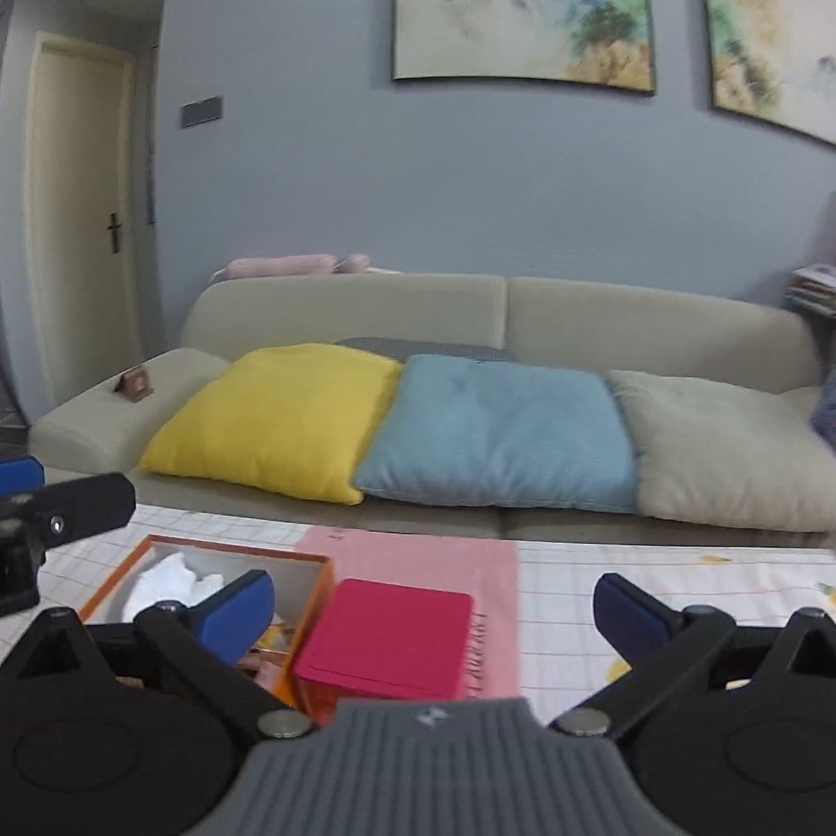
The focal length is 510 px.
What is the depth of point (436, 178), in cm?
137.9
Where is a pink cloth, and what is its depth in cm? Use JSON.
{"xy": [240, 269], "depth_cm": 151.5}
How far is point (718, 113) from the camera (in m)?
1.140
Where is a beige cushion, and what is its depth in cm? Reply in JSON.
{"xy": [599, 327], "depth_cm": 130.5}
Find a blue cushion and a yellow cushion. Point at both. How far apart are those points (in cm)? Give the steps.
Blue cushion: pixel (467, 435), depth ≈ 76.9 cm
Yellow cushion: pixel (290, 419), depth ≈ 80.9 cm
Offset in the image plane ≈ 28.7 cm
Depth offset = 80.9 - 76.9 = 4.0 cm
Straight-line distance = sqrt(offset in the image plane^2 + depth offset^2) = sqrt(28.7^2 + 4.0^2) = 29.0 cm
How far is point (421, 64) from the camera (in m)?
1.191
